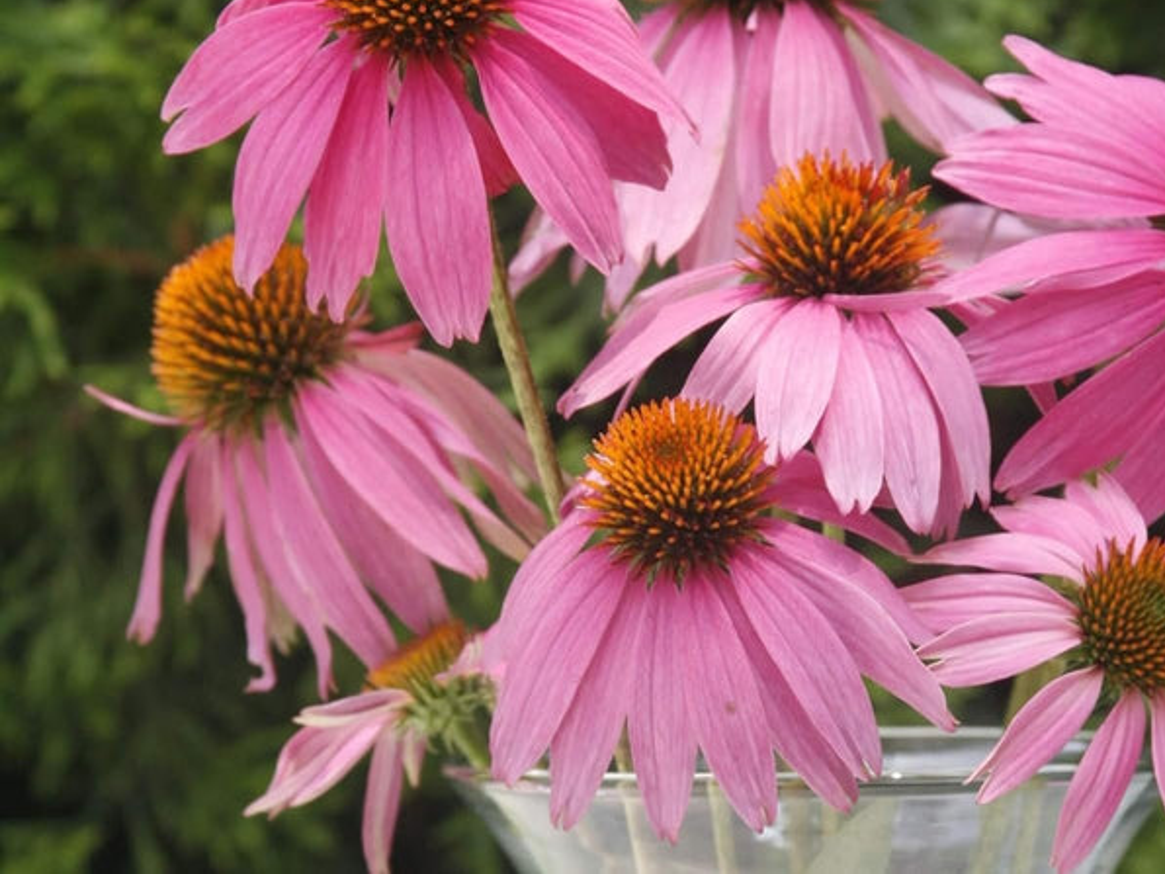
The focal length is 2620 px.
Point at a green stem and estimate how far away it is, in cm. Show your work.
Pixel: (524, 382)
Edges: (489, 214), (552, 526)
Size in the image = √((552 − 489)² + (526 − 214)²) = 318 px
Actual size ≈ 4.3 cm
Distance from the camera = focal length × actual size ÷ size in the image = 2620 × 4.3 ÷ 318 = 35.4 cm
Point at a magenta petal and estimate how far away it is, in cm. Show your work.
Pixel: (438, 210)
Edges: (419, 65), (452, 341)
Size in the image = √((452 − 419)² + (341 − 65)²) = 278 px
Actual size ≈ 3.6 cm
Distance from the camera = focal length × actual size ÷ size in the image = 2620 × 3.6 ÷ 278 = 33.9 cm
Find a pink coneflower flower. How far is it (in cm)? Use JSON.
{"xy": [409, 96], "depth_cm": 34.4}
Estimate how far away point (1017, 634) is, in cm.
34.0
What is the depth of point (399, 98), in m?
0.345
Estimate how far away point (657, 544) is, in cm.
33.8
